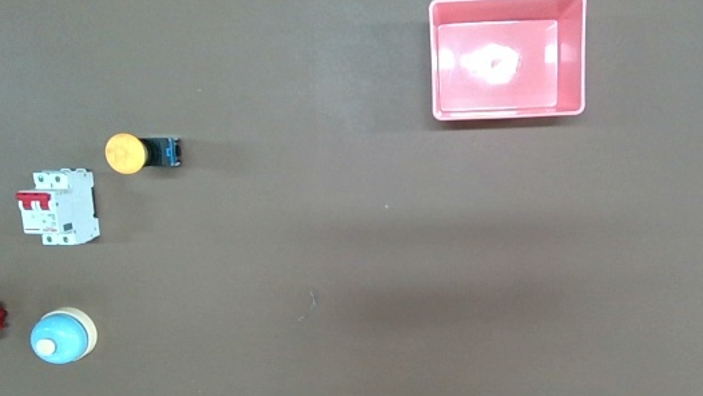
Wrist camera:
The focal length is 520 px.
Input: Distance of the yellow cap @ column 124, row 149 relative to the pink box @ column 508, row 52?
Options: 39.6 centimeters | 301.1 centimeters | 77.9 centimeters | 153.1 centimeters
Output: 39.6 centimeters
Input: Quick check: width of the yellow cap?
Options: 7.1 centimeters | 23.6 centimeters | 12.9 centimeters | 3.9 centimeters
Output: 3.9 centimeters
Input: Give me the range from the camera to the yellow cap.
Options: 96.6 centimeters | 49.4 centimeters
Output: 49.4 centimeters
